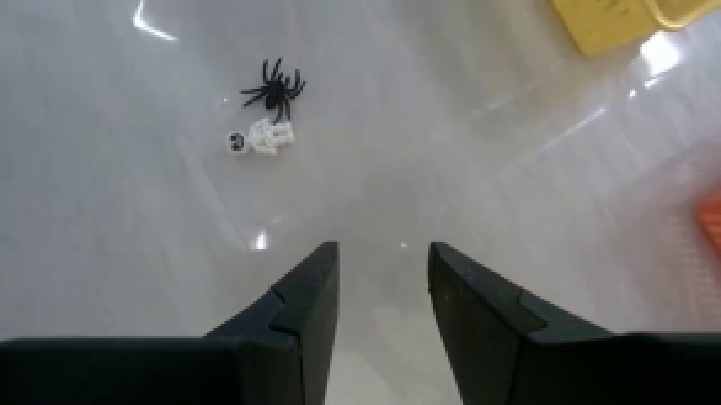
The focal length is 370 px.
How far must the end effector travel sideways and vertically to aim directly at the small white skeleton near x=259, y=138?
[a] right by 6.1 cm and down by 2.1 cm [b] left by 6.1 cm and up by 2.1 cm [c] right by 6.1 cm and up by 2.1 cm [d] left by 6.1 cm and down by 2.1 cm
[b]
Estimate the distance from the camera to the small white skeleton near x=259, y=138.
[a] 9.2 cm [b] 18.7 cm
[b]
